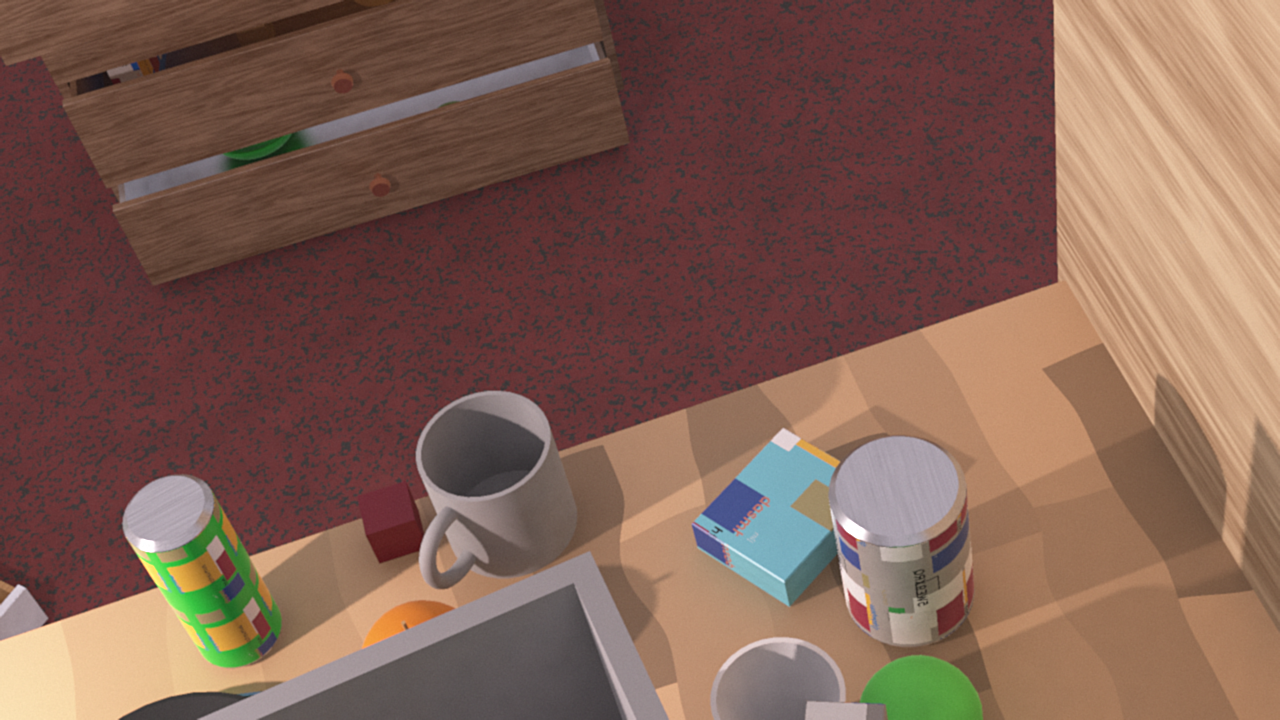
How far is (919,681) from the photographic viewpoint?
3.431ft

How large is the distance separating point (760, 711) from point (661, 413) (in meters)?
1.323

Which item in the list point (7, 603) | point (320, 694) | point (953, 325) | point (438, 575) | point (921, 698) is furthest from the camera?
point (7, 603)

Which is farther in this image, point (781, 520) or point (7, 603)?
point (7, 603)

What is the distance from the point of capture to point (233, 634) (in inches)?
46.29

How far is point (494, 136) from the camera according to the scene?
8.623ft

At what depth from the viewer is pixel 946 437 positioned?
1.225 metres

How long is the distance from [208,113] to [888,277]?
0.880 metres

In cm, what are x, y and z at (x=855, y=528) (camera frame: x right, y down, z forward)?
(11.5, 9.0, 106.3)

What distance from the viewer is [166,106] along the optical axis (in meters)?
2.497

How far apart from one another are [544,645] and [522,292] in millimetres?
1631

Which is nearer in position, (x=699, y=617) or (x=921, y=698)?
(x=921, y=698)

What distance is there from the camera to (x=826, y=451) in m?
1.233

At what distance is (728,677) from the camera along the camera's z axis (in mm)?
1057

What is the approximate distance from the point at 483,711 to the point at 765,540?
24.8 cm

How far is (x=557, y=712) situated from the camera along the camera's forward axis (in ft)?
3.299

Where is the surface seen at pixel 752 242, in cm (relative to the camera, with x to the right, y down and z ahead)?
(14.4, -15.1, 256.0)
